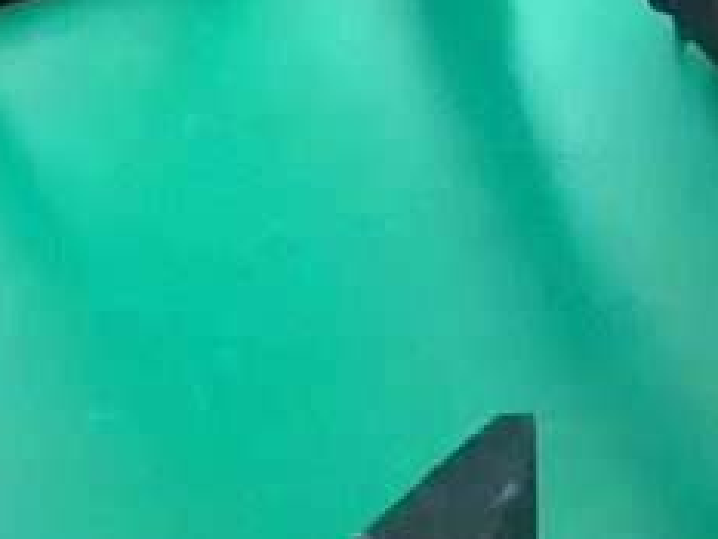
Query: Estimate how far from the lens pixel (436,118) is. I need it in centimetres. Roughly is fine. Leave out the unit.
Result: 54
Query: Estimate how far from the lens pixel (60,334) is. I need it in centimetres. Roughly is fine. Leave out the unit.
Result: 52
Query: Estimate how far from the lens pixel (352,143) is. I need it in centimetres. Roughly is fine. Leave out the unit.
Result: 55
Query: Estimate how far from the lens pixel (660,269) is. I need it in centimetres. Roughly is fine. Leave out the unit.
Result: 44
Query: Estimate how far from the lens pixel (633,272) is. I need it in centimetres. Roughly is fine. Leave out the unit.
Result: 44
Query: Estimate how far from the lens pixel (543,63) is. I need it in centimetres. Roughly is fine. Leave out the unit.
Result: 54
